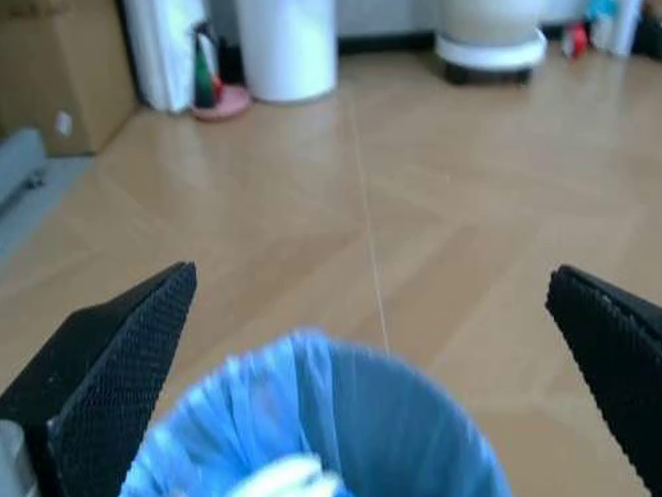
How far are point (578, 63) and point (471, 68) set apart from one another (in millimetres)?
481

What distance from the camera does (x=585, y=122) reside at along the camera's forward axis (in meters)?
1.320

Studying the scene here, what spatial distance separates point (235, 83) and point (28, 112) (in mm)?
766

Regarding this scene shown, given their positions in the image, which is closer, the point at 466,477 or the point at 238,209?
the point at 466,477

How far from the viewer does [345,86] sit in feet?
5.556

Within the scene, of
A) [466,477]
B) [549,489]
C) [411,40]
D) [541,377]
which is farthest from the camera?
[411,40]

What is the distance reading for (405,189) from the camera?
3.537ft

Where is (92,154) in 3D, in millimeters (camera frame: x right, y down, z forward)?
(-729, -215, 1337)

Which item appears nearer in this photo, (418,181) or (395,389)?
(395,389)

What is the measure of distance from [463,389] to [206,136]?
1.061 meters

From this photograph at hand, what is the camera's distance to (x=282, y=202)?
1.067 metres

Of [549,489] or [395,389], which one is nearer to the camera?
[395,389]

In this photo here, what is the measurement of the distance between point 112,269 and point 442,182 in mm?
778

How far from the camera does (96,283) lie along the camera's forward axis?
869 mm

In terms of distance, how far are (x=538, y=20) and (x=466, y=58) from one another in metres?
0.265

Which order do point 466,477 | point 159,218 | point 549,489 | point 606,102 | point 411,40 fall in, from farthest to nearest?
point 411,40, point 606,102, point 159,218, point 549,489, point 466,477

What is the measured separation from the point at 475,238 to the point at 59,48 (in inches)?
45.56

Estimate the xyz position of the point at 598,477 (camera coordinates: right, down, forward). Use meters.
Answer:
(0.336, 0.215, 0.526)

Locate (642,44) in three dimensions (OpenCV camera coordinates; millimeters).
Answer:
(1279, -625, 1767)

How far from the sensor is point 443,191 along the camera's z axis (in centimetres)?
106.0

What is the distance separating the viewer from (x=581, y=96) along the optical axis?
147.2cm

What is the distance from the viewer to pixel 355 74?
180.4 cm

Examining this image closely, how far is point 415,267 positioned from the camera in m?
0.848
